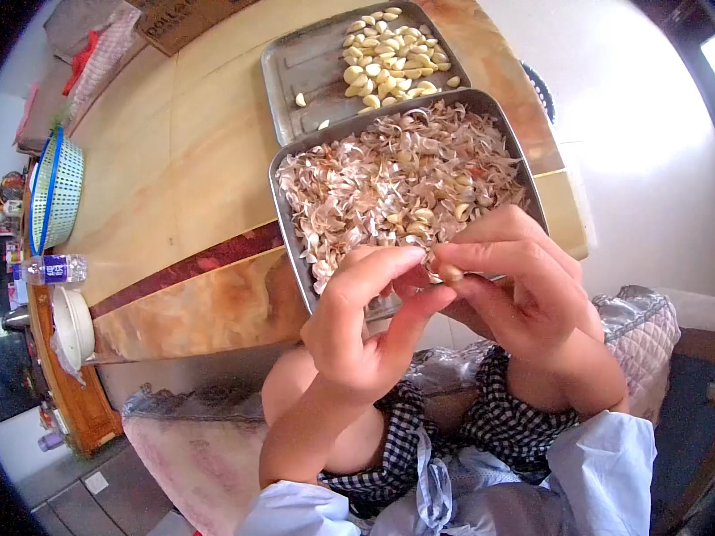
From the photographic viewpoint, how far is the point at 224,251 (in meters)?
0.327

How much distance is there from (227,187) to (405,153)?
23.3 centimetres

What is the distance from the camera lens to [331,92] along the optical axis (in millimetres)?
292

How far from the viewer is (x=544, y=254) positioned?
9.8 cm

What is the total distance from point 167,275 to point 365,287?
1.273ft

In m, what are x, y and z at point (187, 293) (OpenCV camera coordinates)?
(-0.250, 0.038, 0.346)

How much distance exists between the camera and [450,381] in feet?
1.547

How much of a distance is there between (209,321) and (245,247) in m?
0.129

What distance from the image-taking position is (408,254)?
10.9 centimetres

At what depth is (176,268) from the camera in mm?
345

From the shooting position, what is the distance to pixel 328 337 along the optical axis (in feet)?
0.348

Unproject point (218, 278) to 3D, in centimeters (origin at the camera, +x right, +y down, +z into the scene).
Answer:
(-18.6, 1.4, 33.3)

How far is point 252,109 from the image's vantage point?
0.312 metres

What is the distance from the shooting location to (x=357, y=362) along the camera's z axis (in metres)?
0.113

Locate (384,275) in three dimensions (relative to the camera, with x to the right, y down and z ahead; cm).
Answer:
(1.0, 0.3, 10.4)
